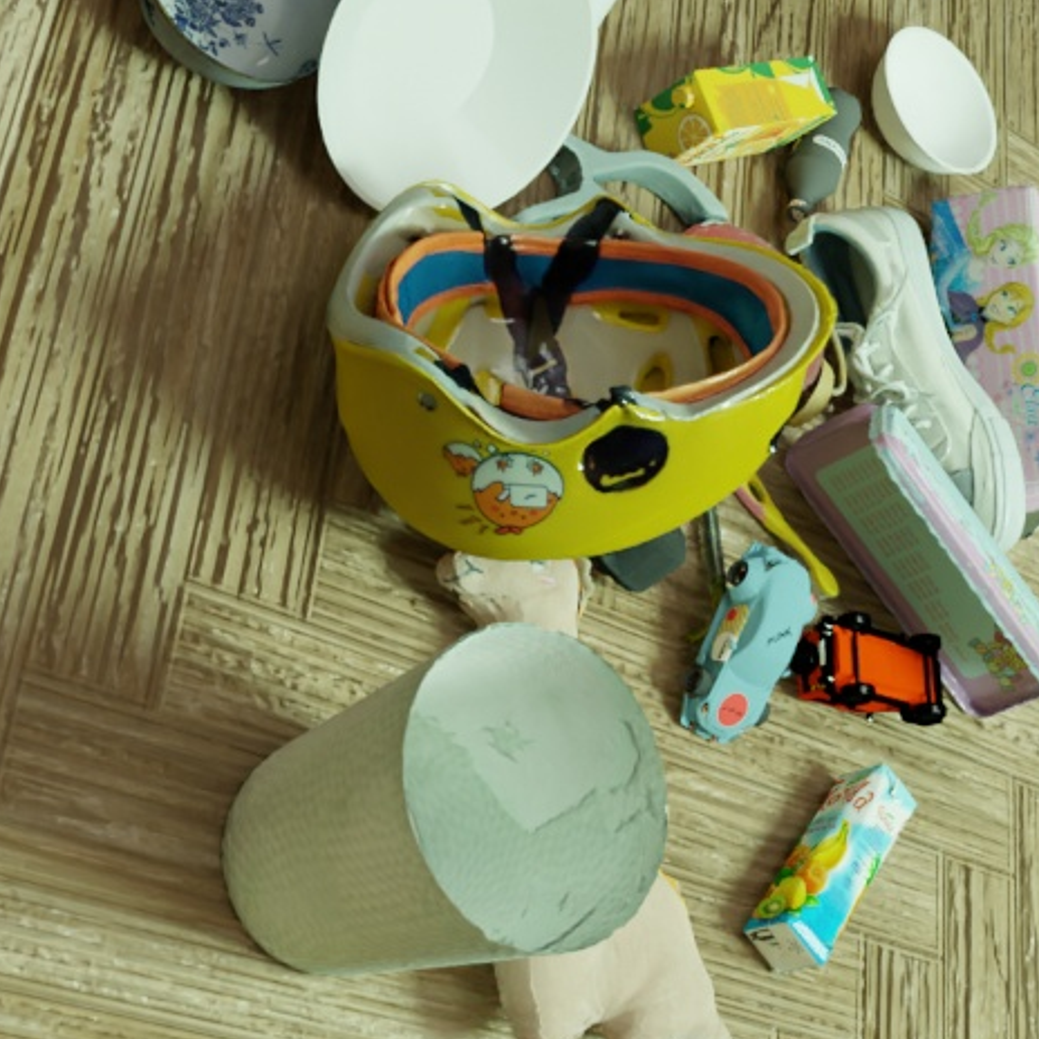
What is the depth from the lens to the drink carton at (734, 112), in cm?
126.5
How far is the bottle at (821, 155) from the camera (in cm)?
132.6
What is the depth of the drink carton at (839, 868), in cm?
110.7
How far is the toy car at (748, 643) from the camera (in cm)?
110.5
